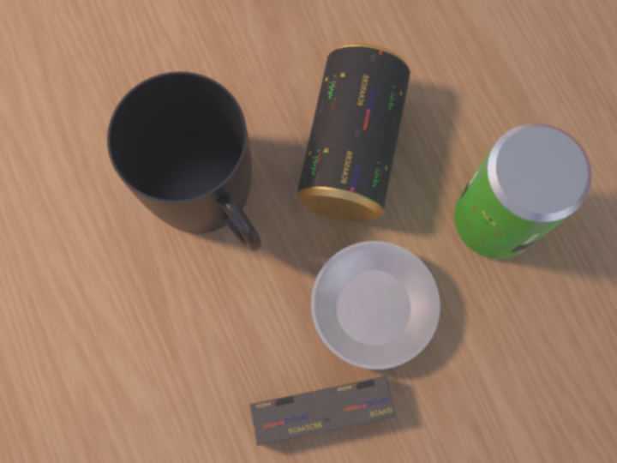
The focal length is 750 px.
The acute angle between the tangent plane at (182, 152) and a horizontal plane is 0 deg.
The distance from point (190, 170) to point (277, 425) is 210 mm.
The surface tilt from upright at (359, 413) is 90 deg.
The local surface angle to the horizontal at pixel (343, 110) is 20 deg.
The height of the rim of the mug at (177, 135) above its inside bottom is 103 mm.
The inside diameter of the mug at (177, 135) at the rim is 89 mm.
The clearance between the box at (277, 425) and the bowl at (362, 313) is 5 mm.
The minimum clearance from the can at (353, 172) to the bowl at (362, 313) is 16 mm.
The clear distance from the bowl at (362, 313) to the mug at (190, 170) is 49 mm.
